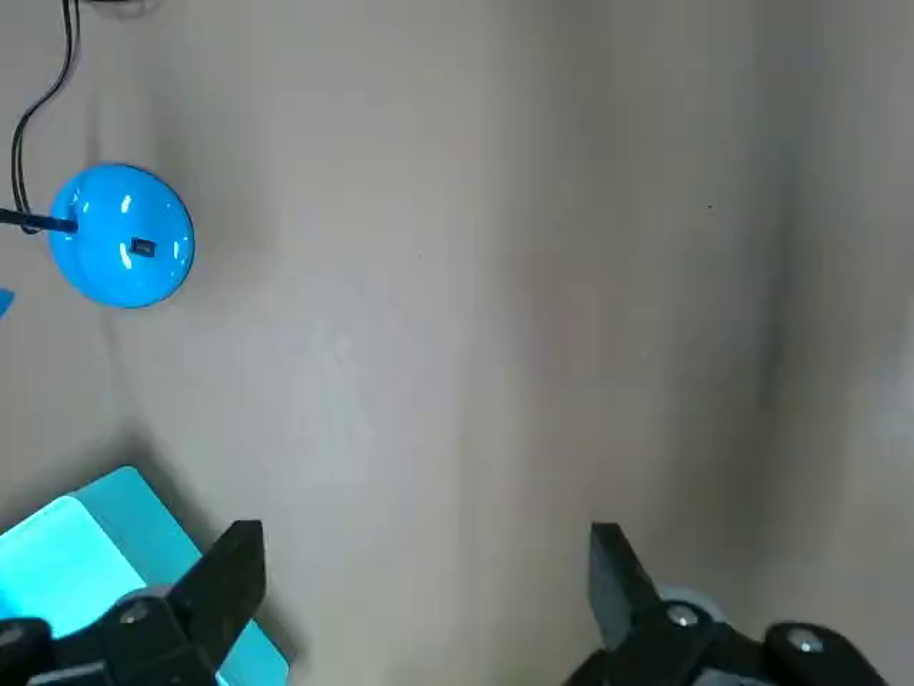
hmm, the screw at column 804, row 639... left of my hand or right?
Easy: right.
Guess how far the screw at column 804, row 639 is from the lens. A rough figure will do.
3 in, roughly.
